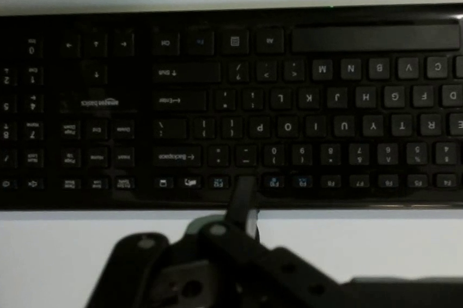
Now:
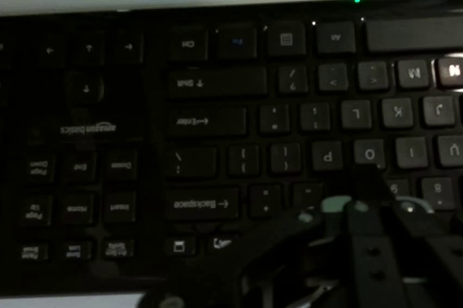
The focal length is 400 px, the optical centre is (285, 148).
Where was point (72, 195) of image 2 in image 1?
[93, 148]
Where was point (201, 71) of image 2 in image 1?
[175, 63]
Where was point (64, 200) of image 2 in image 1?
[88, 151]
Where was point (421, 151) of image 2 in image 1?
[322, 126]
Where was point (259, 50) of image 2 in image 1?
[216, 49]
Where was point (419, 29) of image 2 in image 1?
[329, 36]
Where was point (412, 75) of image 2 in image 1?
[321, 71]
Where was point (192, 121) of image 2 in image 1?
[169, 100]
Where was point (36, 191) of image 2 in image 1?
[69, 144]
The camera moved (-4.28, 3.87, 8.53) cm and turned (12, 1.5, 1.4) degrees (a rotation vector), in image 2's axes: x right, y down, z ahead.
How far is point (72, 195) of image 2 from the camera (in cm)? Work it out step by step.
Same point in image 1: (93, 148)
Lens distortion: small
Corrected for the turn = (93, 148) rotated by (-12, -1.5, -1.4) degrees = (76, 239)
Disparity in y = 239 − 195 = 44 px
Pixels from centre = 239 − 148 = 91 px
Depth = (focal length × move down − pixels from centre × move ahead) / disparity = (400 × 3.87 − 91 × 8.53) / 44 = (1548 − 776.23) / 44 = 771.77 / 44 = 17.5 cm
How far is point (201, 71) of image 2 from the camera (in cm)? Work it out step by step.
Same point in image 1: (175, 63)
Lens distortion: small
Corrected for the turn = (175, 63) rotated by (-12, -1.5, -1.4) degrees = (165, 150)
Disparity in y = 150 − 71 = 79 px
Pixels from centre = 150 − 148 = 2 px
Depth = (focal length × move down − pixels from centre × move ahead) / disparity = (400 × 3.87 − 2 × 8.53) / 79 = (1548 − 17.06) / 79 = 1530.94 / 79 = 19.4 cm
